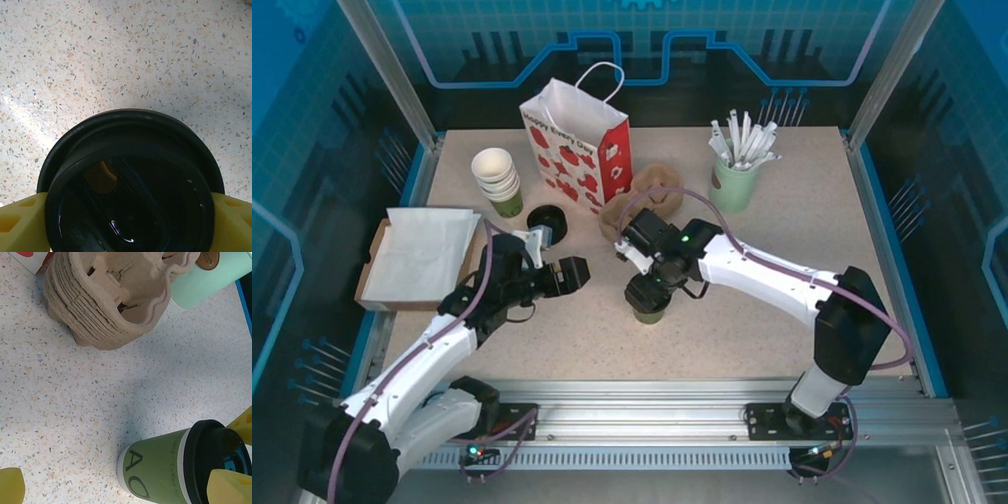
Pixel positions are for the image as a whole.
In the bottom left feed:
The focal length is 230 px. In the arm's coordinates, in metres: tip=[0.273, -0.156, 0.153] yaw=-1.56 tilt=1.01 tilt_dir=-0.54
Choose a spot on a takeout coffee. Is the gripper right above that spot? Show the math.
Takeout coffee: at (160, 470)
Where the gripper would land: (11, 476)
Error right in the image ~ 0.106 m
Error up in the image ~ 0.006 m
Image right, in the arm's axes = (cos(yaw), sin(yaw)) = (cos(-1.56), sin(-1.56)) = (0.011, -1.000)
Image up, in the arm's axes = (-sin(yaw), cos(yaw)) = (1.000, 0.011)
Move = error right * image right + error up * image up = 0.106 * (0.011, -1.000) + 0.006 * (1.000, 0.011) = (0.007, -0.106) m
Target = tip + move = (0.273, -0.156) + (0.007, -0.106) = (0.280, -0.262) m
Length of the move = sqrt(0.007**2 + (-0.106)**2) = 0.106 m
Lined up (within 0.02 m)? 0.106 >= 0.02, so no
